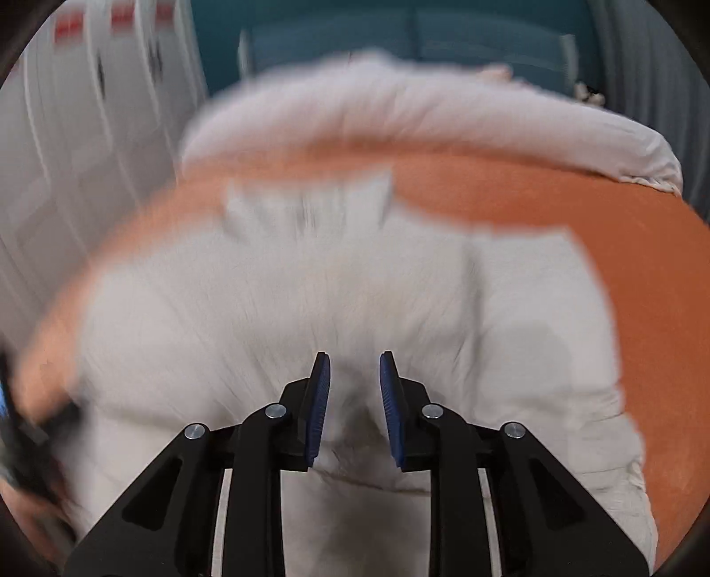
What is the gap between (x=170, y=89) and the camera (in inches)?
39.38

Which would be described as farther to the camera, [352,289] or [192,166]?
[192,166]

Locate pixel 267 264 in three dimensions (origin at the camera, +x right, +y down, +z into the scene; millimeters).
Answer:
(-78, -21, 236)

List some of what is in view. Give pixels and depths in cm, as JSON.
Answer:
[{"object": "jacket", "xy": [333, 289], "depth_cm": 20.6}]

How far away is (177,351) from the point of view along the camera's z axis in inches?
6.95

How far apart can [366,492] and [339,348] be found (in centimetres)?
8.9

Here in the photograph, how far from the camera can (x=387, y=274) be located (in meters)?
0.21

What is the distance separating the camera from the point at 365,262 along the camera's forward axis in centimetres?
22.0

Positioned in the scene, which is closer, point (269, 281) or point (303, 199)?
point (269, 281)

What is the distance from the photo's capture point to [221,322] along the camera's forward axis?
0.19 m

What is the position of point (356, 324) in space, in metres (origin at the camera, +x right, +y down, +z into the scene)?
(0.001, 0.024, 0.178)

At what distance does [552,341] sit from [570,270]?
0.07 m

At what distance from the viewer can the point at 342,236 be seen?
0.25 metres

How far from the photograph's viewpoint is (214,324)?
7.55 inches

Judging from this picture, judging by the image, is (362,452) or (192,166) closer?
(362,452)

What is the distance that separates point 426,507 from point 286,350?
0.12 m

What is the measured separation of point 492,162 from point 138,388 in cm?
61.8

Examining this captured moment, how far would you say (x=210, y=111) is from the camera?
61.4cm
